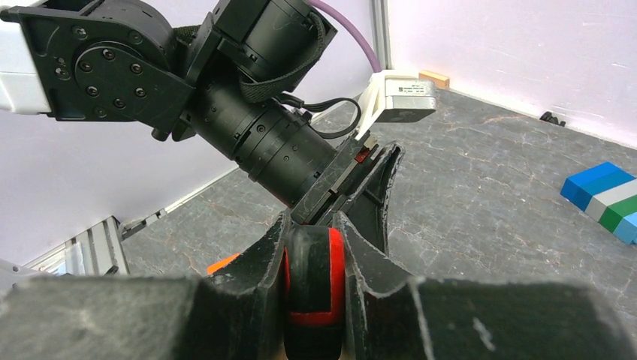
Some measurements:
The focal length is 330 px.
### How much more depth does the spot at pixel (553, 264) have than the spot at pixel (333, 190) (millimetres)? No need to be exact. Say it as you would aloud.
one hundred sixty-nine millimetres

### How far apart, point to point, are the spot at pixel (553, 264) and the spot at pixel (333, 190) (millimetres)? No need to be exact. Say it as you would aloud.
three hundred thirty-four millimetres

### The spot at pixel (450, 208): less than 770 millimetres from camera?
yep

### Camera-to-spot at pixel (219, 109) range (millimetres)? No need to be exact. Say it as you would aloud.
two hundred sixteen millimetres

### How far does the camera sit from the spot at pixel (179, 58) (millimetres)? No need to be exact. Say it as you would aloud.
two hundred fifteen millimetres

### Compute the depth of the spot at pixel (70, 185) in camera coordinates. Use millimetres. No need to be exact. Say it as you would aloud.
five hundred seventy-two millimetres

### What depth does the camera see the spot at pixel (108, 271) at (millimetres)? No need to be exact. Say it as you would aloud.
five hundred twenty-eight millimetres

